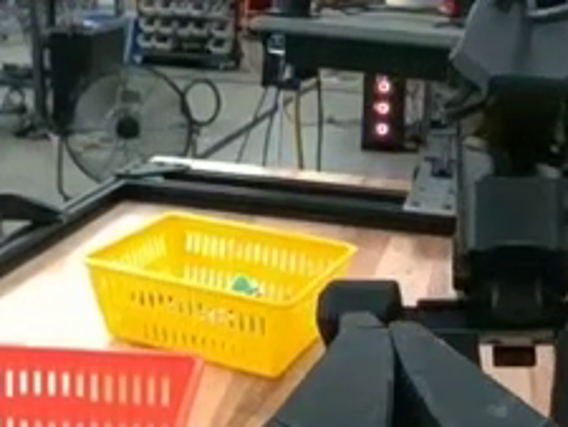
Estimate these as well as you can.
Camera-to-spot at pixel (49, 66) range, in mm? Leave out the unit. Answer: 3745
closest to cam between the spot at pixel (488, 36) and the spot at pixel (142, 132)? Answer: spot at pixel (488, 36)
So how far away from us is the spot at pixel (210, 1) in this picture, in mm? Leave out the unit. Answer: 4112
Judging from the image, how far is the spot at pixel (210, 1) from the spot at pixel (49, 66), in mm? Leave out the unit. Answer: 883
